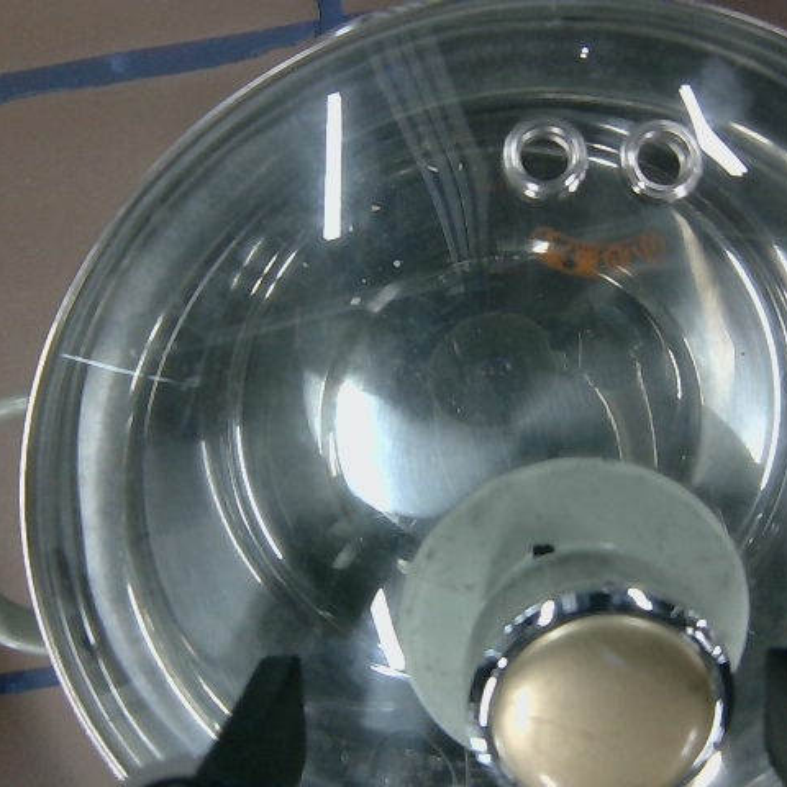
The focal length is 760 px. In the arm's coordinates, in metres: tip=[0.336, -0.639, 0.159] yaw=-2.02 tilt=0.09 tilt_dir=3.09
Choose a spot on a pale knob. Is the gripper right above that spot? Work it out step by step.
Pale knob: pixel (600, 707)
Going straight down, the gripper lands at: (528, 668)
Offset right in the image ≈ 0.008 m
Offset up in the image ≈ 0.013 m (measured in the arm's xy plane; from this camera angle, the point appears below the landing spot)
Image right, in the arm's axes = (cos(yaw), sin(yaw)) = (cos(-2.02), sin(-2.02)) = (-0.434, -0.901)
Image up, in the arm's axes = (-sin(yaw), cos(yaw)) = (0.901, -0.434)
Move = offset right · image right + offset up · image up = 0.008 · (-0.434, -0.901) + 0.013 · (0.901, -0.434) = (0.008, -0.013) m
New position = tip + move = (0.336, -0.639) + (0.008, -0.013) = (0.344, -0.652) m
Length of the move = √(0.008² + (-0.013)²) = 0.015 m
Lined up (within 0.02 m)? 0.015 < 0.02, so yes
